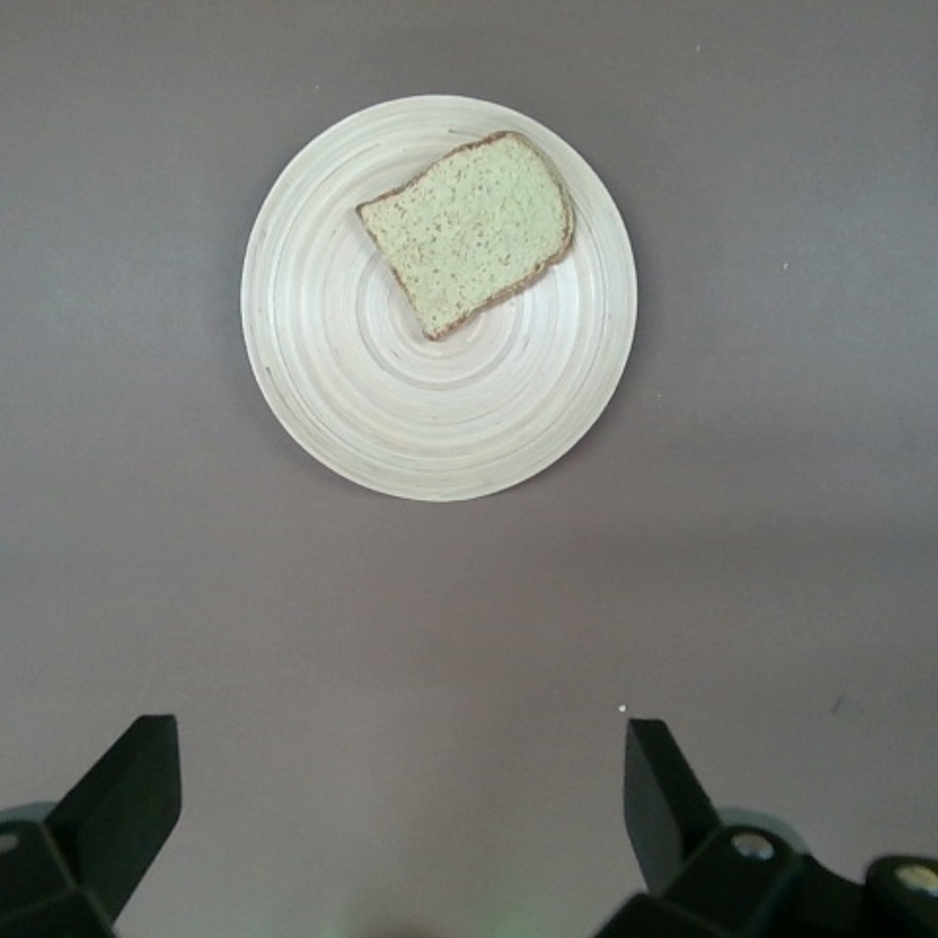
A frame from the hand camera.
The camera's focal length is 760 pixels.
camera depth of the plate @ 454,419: 61 centimeters
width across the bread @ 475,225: 14 centimeters
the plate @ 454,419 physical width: 30 centimeters
